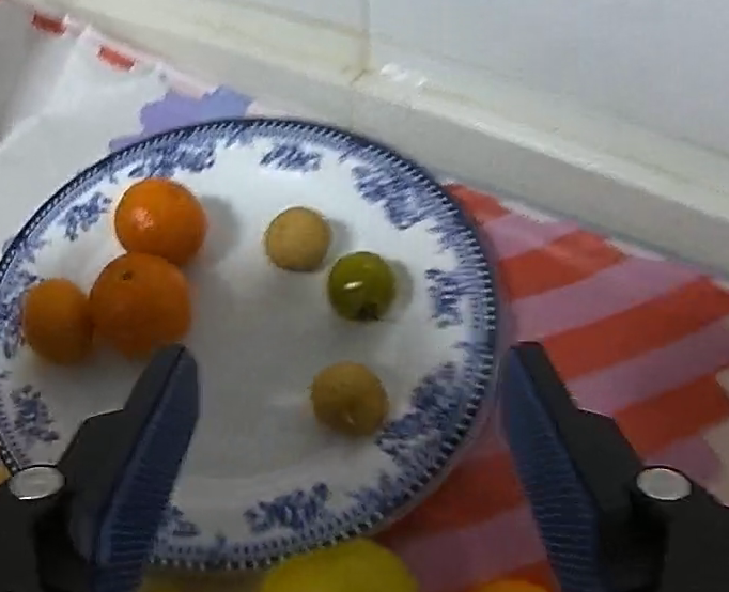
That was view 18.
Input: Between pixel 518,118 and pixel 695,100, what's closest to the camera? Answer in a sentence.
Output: Of pixel 695,100 and pixel 518,118, the one nearer the lens is pixel 695,100.
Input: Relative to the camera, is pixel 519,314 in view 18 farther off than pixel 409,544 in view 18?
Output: Yes
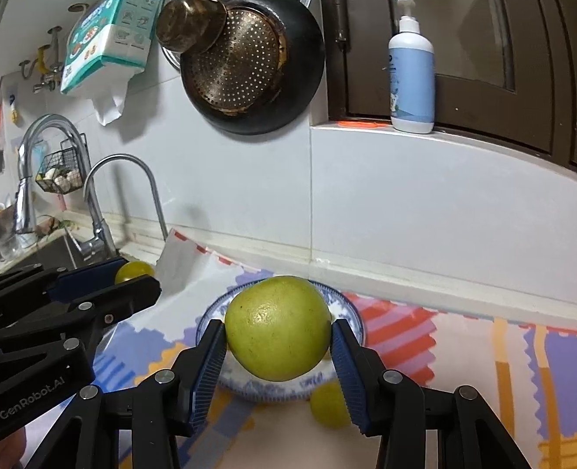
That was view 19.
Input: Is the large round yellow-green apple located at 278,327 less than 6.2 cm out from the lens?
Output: No
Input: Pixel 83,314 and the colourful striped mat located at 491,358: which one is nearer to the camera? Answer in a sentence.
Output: Of pixel 83,314 and the colourful striped mat located at 491,358, the lower depth value goes to pixel 83,314.
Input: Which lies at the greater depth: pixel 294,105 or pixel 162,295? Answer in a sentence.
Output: Between pixel 294,105 and pixel 162,295, the more distant from the lens is pixel 162,295.
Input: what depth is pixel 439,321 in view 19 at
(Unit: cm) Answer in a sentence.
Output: Seen from the camera, pixel 439,321 in view 19 lies at a depth of 32.7 cm.
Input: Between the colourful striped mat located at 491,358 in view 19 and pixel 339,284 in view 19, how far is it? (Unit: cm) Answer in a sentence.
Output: From pixel 339,284 in view 19 to the colourful striped mat located at 491,358 in view 19 it is 26.1 cm.
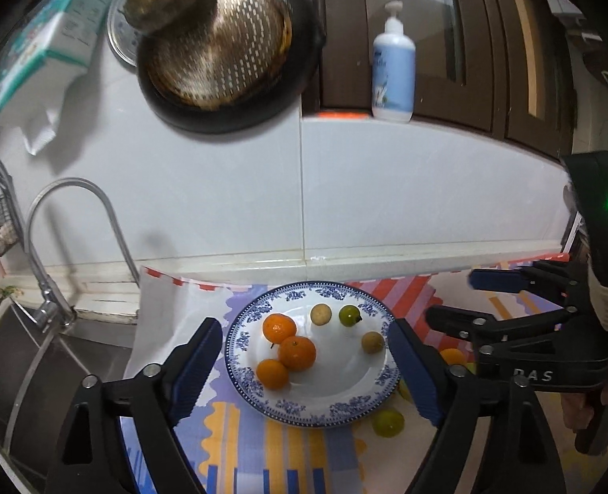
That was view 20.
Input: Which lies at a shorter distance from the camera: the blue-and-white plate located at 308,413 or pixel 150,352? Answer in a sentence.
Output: In this photo, of the blue-and-white plate located at 308,413 and pixel 150,352, the one closer to the camera is the blue-and-white plate located at 308,413.
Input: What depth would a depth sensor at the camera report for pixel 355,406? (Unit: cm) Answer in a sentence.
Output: The camera sees pixel 355,406 at a depth of 20.1 cm.
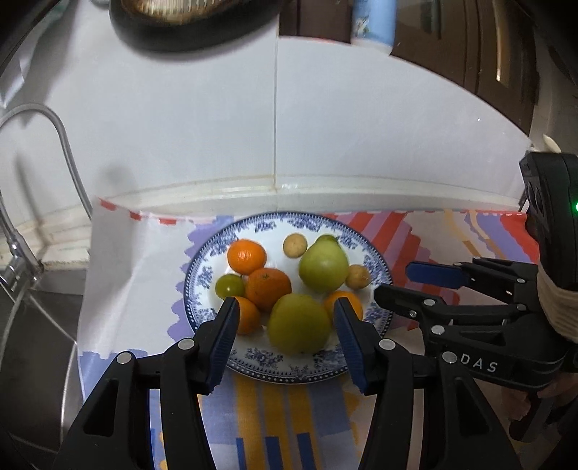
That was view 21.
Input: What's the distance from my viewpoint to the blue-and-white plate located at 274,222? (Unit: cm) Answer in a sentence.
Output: Looking through the camera, the blue-and-white plate located at 274,222 is about 29.0 cm away.
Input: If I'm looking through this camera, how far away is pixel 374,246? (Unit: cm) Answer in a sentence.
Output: Pixel 374,246 sits 25.5 cm from the camera.
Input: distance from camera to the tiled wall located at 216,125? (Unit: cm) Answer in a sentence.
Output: Seen from the camera, the tiled wall located at 216,125 lies at a depth of 22.8 cm.
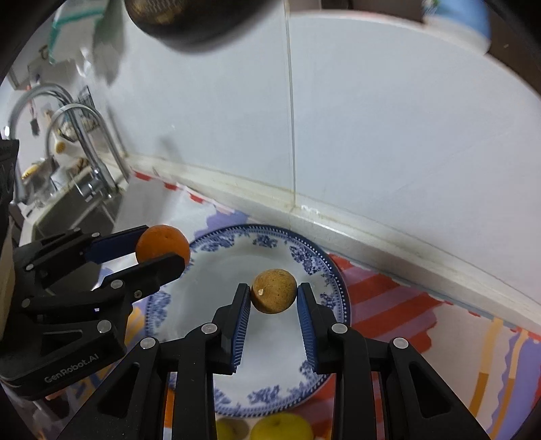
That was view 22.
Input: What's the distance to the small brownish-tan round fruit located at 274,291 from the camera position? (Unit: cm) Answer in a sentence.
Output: The distance from the camera to the small brownish-tan round fruit located at 274,291 is 10.8 cm.
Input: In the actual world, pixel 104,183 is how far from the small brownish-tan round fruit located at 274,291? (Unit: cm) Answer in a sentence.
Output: Between pixel 104,183 and the small brownish-tan round fruit located at 274,291, the distance is 53.8 cm.
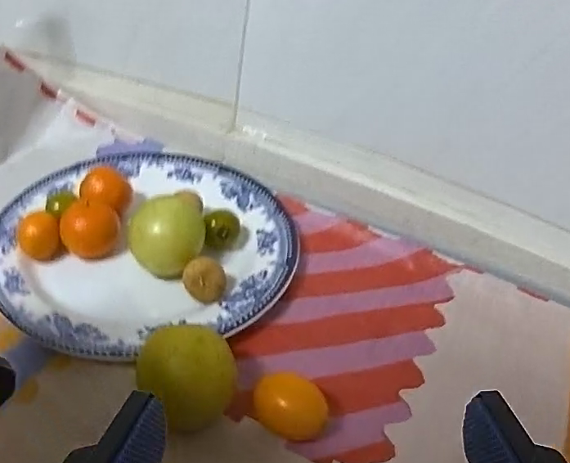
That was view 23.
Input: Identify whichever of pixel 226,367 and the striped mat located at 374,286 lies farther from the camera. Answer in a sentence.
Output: From the camera's viewpoint, the farther of pixel 226,367 and the striped mat located at 374,286 is the striped mat located at 374,286.
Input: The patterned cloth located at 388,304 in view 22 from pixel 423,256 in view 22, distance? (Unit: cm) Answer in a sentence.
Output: Between the patterned cloth located at 388,304 in view 22 and pixel 423,256 in view 22, the distance is 6.3 cm.
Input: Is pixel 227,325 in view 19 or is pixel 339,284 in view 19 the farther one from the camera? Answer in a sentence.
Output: Checking pixel 227,325 in view 19 against pixel 339,284 in view 19, the farther from the camera turns out to be pixel 339,284 in view 19.
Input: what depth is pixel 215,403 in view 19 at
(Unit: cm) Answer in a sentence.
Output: Along the camera's viewing axis, pixel 215,403 in view 19 is 23.9 cm out.
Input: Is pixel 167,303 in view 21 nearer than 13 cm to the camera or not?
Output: No
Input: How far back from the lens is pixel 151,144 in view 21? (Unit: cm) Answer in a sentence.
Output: Looking through the camera, pixel 151,144 in view 21 is about 22.5 cm away.
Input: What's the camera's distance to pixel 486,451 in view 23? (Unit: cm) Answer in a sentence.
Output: Pixel 486,451 in view 23 has a depth from the camera of 9.4 cm.
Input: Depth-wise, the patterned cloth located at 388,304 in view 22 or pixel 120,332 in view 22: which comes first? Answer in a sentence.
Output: Between pixel 120,332 in view 22 and the patterned cloth located at 388,304 in view 22, the nearer to the camera turns out to be pixel 120,332 in view 22.
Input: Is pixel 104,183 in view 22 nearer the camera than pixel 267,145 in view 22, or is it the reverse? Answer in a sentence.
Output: Between pixel 267,145 in view 22 and pixel 104,183 in view 22, the nearer to the camera turns out to be pixel 267,145 in view 22.
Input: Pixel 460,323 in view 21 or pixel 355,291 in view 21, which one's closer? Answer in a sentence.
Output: When pixel 355,291 in view 21 and pixel 460,323 in view 21 are compared by distance to the camera, the closer is pixel 460,323 in view 21.
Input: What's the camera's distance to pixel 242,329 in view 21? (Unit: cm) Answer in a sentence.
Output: The distance from the camera to pixel 242,329 in view 21 is 17.1 cm.
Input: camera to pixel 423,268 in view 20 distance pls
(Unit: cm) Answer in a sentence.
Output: The camera is separated from pixel 423,268 in view 20 by 37.3 cm.
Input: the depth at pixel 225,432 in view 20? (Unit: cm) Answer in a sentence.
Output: The range from the camera to pixel 225,432 in view 20 is 18.3 cm.
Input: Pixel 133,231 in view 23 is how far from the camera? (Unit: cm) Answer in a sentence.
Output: The depth of pixel 133,231 in view 23 is 30.0 cm.
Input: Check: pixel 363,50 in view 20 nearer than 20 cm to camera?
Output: No
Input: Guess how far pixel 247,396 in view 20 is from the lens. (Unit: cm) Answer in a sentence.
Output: The camera is separated from pixel 247,396 in view 20 by 21.0 cm.
